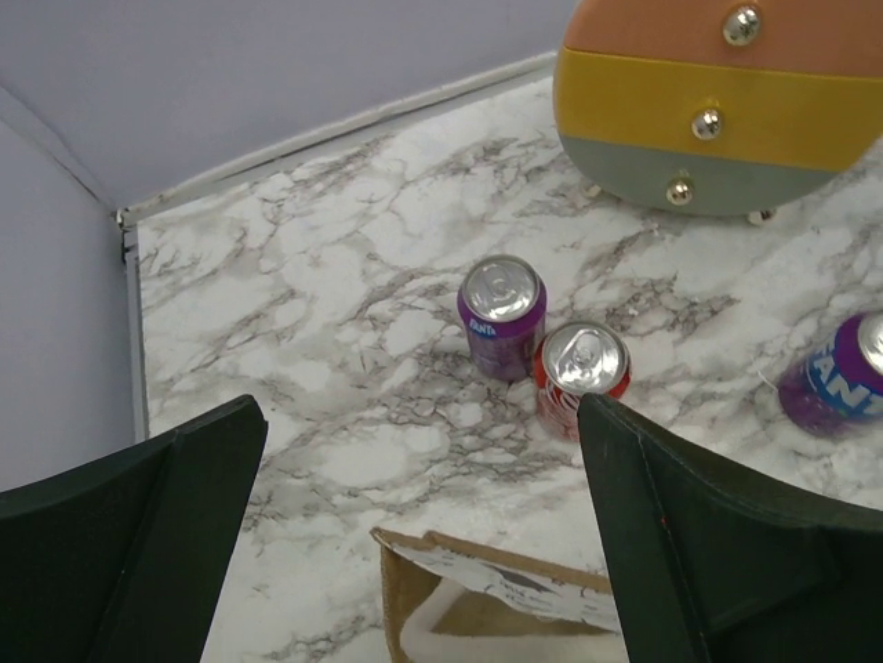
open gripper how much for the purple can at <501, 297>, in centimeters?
around 5.7 centimetres
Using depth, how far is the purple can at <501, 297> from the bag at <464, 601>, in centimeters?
around 19.6 centimetres
